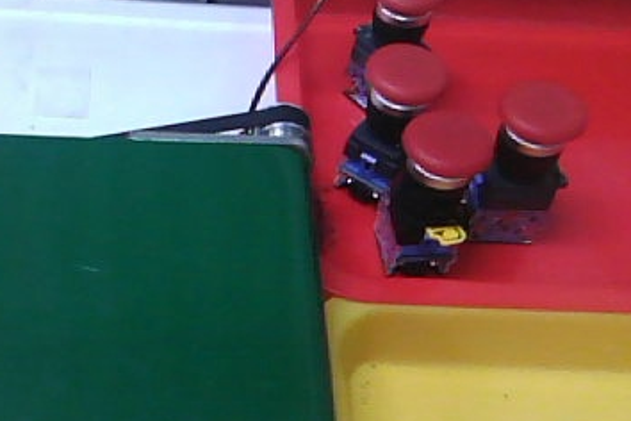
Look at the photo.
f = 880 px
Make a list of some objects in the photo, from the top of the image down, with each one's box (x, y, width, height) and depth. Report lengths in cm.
1. small bottle with red cap: [335, 45, 112, 157]; 39.3 cm
2. small bottle with red cap: [471, 80, 117, 164]; 41.2 cm
3. small bottle with red cap: [376, 111, 118, 164]; 39.1 cm

